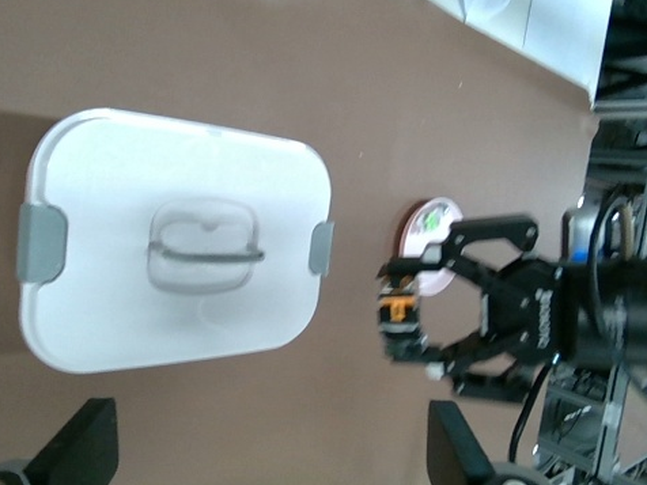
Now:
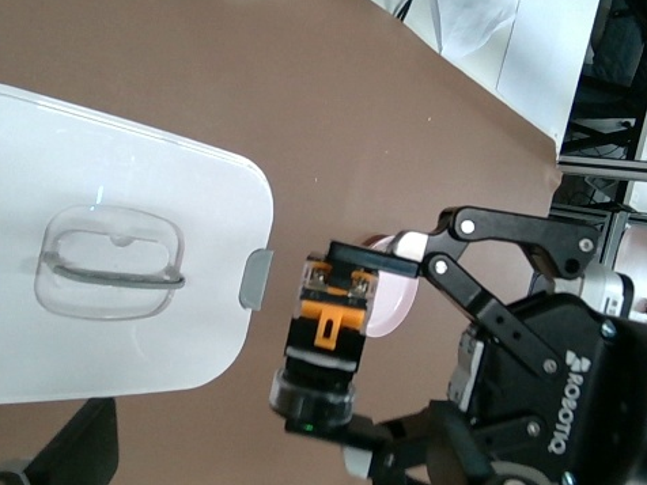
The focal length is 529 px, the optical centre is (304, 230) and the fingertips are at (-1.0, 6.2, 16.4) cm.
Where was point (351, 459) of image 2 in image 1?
[431, 368]
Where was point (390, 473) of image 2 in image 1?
[455, 371]
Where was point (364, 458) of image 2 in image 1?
[439, 366]
